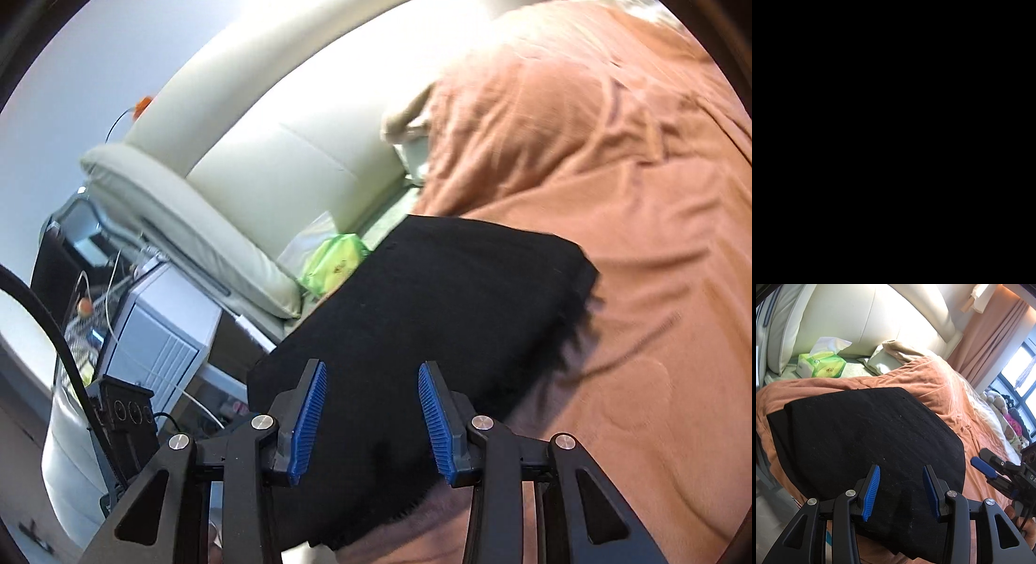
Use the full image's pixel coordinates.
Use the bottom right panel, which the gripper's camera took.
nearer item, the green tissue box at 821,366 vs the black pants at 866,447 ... the black pants
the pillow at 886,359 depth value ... 48.6 cm
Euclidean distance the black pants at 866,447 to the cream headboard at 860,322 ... 44.5 cm
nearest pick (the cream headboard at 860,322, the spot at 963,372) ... the cream headboard at 860,322
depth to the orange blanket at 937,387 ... 45.8 cm
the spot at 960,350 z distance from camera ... 124.9 cm
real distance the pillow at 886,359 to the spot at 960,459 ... 44.9 cm
